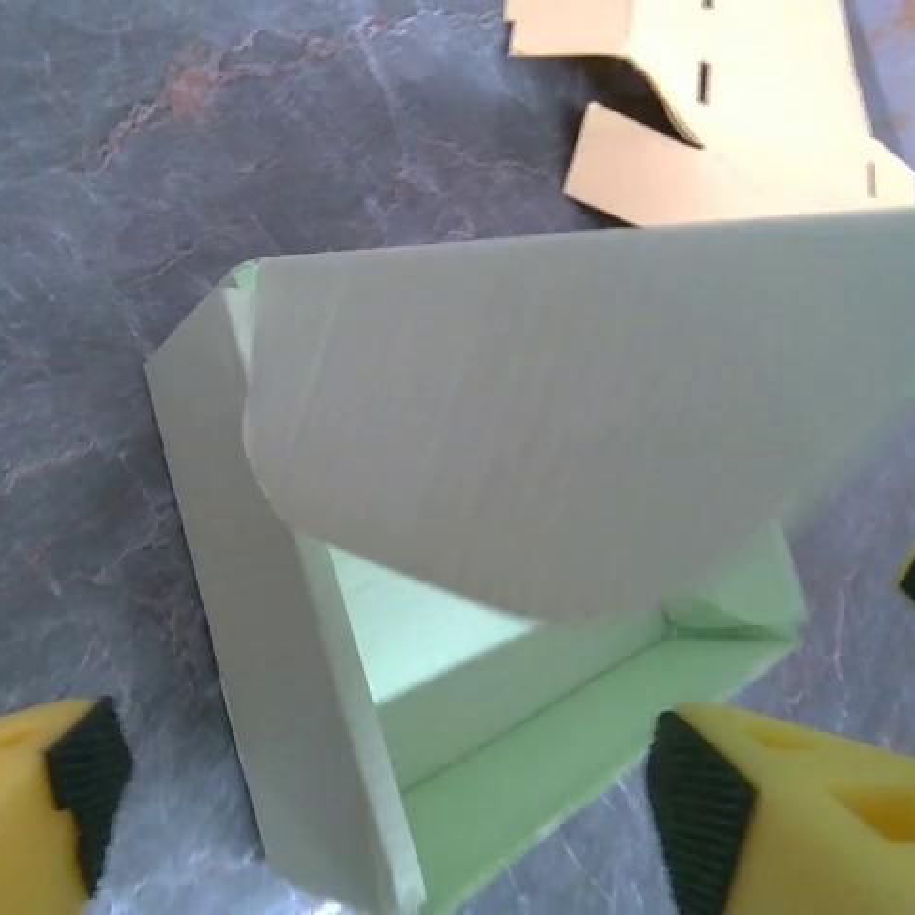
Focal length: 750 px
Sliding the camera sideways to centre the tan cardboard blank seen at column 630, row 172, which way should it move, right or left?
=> right
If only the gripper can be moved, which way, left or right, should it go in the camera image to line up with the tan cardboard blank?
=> right
